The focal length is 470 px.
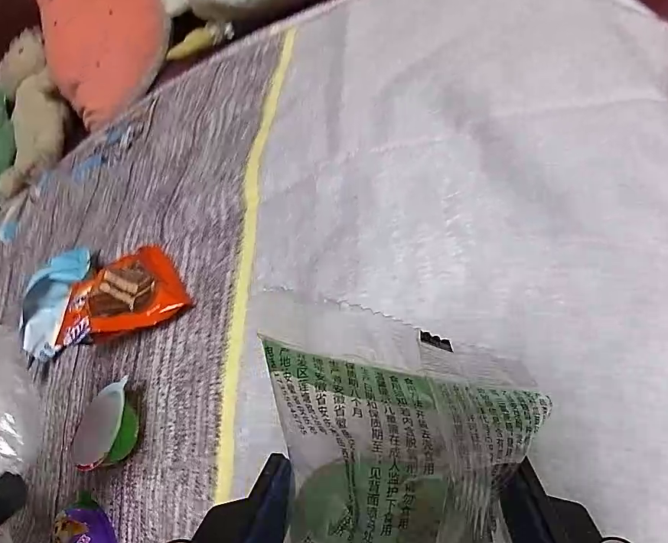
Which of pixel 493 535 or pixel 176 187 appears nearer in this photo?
pixel 493 535

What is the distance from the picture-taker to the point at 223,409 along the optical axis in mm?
239

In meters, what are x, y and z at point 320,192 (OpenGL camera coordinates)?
(-0.008, 0.047, -0.277)

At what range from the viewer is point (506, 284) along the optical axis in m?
0.195

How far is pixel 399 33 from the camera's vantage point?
333 millimetres

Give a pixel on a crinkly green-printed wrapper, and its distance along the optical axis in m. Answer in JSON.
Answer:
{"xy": [404, 463], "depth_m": 0.096}

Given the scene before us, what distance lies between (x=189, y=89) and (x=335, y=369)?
45.4 cm

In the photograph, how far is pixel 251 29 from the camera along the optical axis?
558 millimetres

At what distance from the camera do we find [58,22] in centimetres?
67.9

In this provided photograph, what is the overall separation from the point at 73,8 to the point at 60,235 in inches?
20.59

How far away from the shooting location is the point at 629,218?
181 mm

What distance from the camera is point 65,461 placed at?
0.949 feet

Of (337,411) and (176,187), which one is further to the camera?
(176,187)

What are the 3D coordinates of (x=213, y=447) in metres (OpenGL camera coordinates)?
(-0.065, -0.090, -0.230)

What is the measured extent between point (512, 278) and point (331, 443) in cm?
13.0

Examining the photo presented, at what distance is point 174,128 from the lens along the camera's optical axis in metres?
0.433

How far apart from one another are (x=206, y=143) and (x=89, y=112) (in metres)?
0.511

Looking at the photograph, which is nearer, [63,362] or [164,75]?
[63,362]
